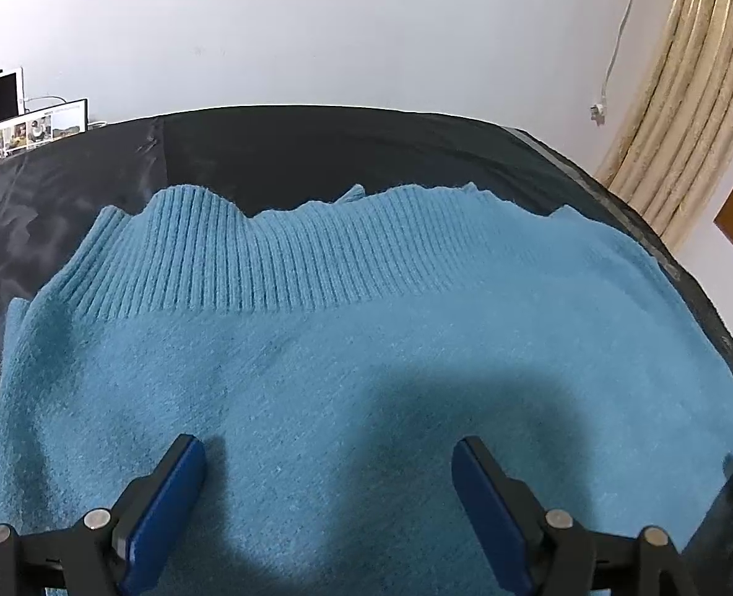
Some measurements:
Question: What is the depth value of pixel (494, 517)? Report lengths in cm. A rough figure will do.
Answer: 8 centimeters

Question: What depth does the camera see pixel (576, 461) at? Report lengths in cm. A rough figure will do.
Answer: 13 centimeters

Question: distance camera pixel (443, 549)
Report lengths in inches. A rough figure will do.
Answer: 4 inches

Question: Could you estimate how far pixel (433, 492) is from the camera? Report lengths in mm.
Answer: 110 millimeters

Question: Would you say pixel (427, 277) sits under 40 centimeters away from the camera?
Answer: Yes

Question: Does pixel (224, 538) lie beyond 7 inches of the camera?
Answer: No

